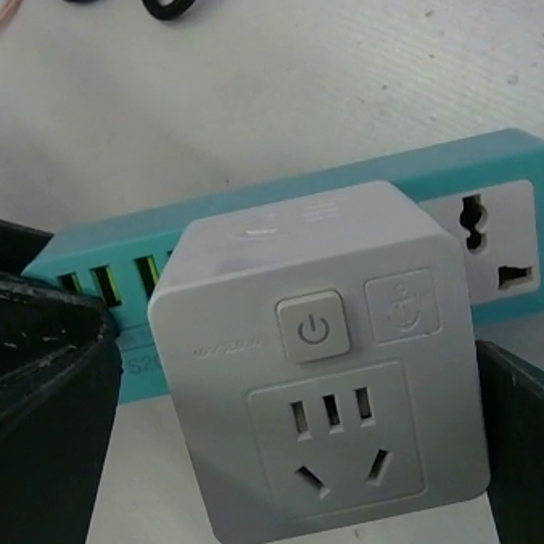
- The white cube-shaped plug adapter at (309, 317): how wide? No need to be exact. Say it as you would aloud.
- fifty-seven millimetres
- Which one is less deep in the scene, the white cube-shaped plug adapter at (309, 317) or the teal socket strip at (113, 261)?
- the white cube-shaped plug adapter
- Between the teal socket strip at (113, 261) and the white cube-shaped plug adapter at (309, 317), how far is it? No need to be exact. Say it as you would aloud.
- seventy-seven millimetres
